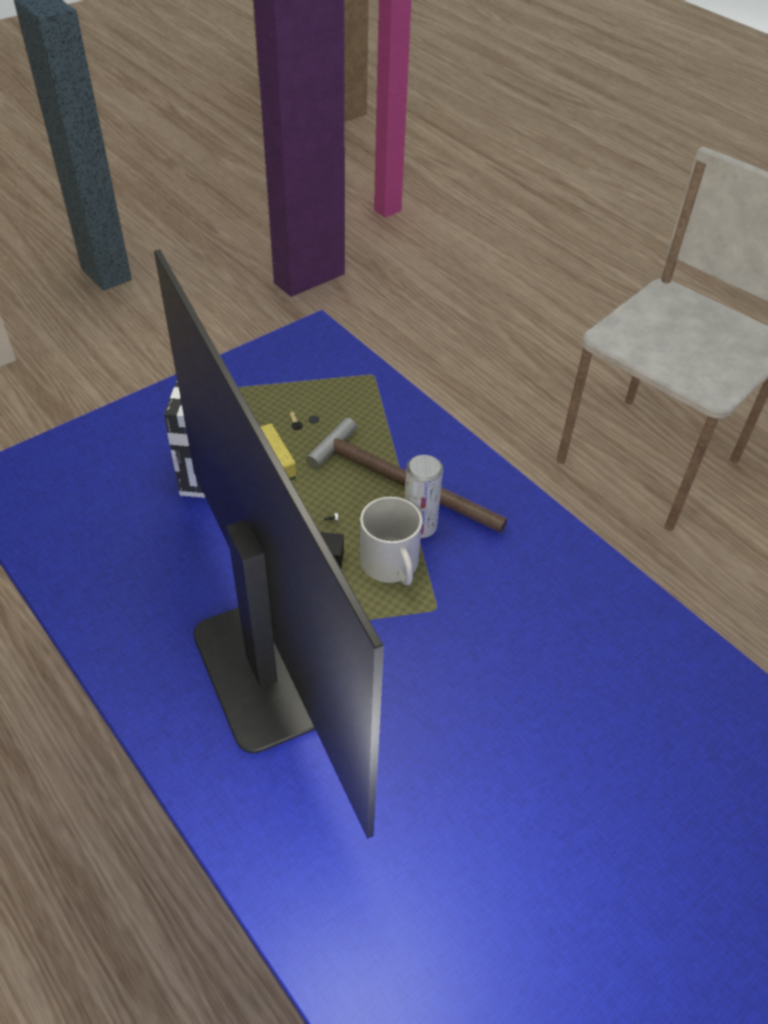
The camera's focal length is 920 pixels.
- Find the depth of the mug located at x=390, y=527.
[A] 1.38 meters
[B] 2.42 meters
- A
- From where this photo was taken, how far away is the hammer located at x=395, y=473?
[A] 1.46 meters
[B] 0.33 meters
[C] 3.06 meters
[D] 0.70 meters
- A
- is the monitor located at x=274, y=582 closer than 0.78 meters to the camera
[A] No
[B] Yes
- A
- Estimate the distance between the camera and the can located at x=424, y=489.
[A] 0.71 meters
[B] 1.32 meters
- B
